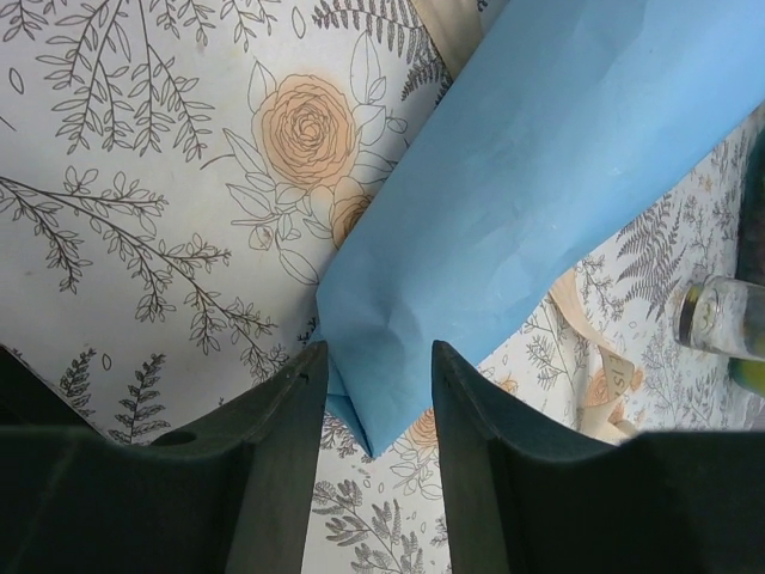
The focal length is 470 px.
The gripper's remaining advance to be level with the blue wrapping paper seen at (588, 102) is 2.9 inches.
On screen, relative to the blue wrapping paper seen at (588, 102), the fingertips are lower.
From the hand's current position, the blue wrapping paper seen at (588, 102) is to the right.
